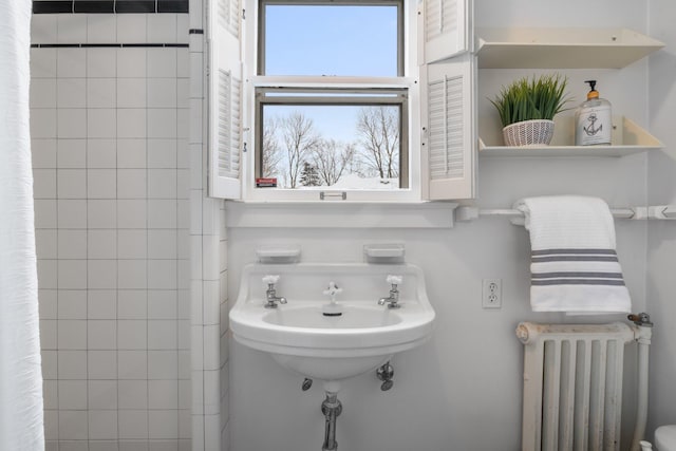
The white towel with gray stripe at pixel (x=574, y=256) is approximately 0.26 m in width.
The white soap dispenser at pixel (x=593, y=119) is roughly 0.11 m across.
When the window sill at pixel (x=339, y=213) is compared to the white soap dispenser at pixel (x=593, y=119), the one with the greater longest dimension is the window sill.
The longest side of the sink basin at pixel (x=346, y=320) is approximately 0.59 m.
